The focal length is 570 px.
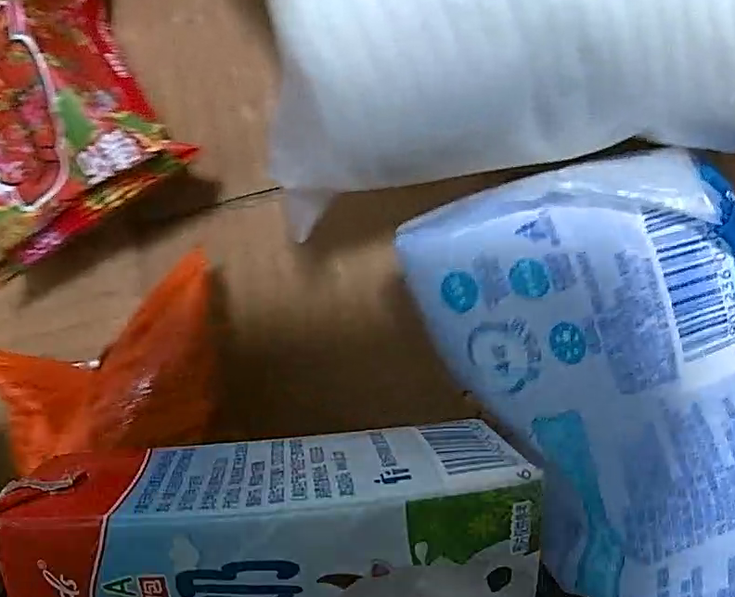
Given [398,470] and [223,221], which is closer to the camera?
[398,470]

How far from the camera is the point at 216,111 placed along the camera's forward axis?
0.484 feet

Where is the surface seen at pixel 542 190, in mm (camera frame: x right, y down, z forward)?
(30, -18, 92)

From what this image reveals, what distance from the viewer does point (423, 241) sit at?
98 mm

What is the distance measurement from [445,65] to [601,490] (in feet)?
0.232

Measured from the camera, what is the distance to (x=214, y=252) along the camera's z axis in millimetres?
152

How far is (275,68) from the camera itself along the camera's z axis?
142mm

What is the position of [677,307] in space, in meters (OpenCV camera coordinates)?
(0.052, 0.000, 0.085)

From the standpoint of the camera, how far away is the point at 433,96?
0.267 ft

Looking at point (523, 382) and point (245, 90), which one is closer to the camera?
point (523, 382)

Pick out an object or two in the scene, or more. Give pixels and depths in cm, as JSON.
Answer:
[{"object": "red snack bag", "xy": [25, 65], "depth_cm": 12.1}, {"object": "orange packet", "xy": [109, 390], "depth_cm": 12.3}, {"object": "white pillow", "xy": [516, 0], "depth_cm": 7.1}, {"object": "milk carton", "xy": [276, 585], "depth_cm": 7.2}, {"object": "blue-white tissue pack", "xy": [627, 381], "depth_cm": 8.6}]

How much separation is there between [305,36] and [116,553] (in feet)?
0.261

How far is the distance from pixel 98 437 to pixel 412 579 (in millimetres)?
82

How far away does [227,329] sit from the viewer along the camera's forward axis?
0.153 metres

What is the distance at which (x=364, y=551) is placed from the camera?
73 mm

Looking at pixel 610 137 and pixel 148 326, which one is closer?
pixel 610 137

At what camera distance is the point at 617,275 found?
88mm

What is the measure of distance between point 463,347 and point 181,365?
65 mm
